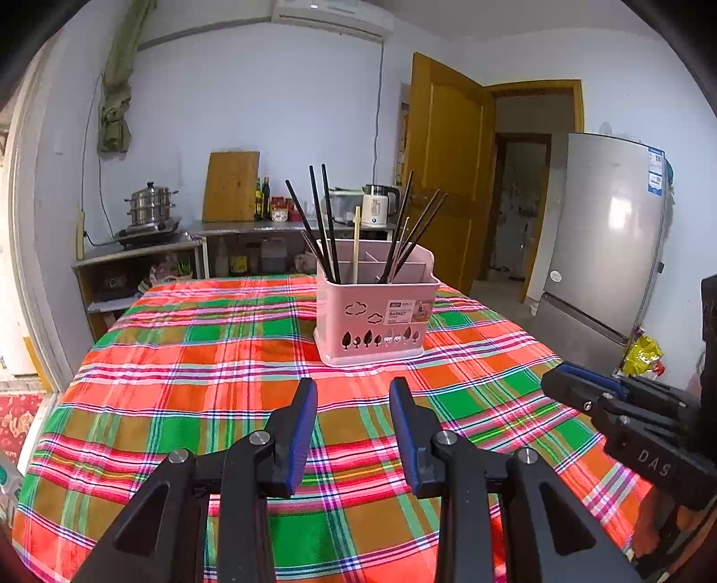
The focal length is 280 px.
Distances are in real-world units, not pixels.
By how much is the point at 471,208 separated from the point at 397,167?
631 mm

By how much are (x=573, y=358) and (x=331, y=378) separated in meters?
1.120

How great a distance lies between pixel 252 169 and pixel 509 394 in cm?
165.2

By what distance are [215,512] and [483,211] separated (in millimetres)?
2273

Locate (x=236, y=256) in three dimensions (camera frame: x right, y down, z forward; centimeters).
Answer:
(-69.8, -33.7, 149.1)

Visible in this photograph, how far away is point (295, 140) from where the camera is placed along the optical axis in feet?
4.795

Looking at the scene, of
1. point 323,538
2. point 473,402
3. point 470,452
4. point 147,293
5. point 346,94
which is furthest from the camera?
point 346,94

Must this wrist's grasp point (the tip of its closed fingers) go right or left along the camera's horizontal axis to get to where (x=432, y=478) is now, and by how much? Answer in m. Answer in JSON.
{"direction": "right", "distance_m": 0.022}

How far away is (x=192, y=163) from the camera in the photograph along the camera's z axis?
1.254 m

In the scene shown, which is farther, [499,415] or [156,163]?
[156,163]

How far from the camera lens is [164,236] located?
3.350ft

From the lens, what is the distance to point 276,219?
149.6 cm

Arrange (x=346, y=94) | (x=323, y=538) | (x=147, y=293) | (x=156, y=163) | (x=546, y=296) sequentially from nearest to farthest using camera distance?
(x=323, y=538), (x=147, y=293), (x=546, y=296), (x=156, y=163), (x=346, y=94)

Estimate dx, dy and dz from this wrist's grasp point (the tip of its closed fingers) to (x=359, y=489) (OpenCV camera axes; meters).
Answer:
(0.003, 0.106, 0.059)

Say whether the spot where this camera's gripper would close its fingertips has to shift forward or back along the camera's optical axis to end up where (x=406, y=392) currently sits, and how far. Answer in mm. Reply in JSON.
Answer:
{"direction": "back", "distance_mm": 23}

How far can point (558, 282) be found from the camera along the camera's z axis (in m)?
0.957

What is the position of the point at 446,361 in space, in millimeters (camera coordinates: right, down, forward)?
(125, 65, 363)

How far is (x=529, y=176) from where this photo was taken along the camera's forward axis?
8.989 feet

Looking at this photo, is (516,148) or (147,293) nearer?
(147,293)

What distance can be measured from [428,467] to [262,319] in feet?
1.246

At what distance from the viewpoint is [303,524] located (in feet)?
0.506

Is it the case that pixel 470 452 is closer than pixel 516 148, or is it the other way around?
pixel 470 452

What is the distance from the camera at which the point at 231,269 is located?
150.0 centimetres

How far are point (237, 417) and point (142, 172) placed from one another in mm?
1736

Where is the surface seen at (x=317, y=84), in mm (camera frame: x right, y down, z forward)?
(-249, -1492, 1325)

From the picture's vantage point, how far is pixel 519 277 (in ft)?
11.516

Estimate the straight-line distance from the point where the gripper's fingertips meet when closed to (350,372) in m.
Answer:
0.204
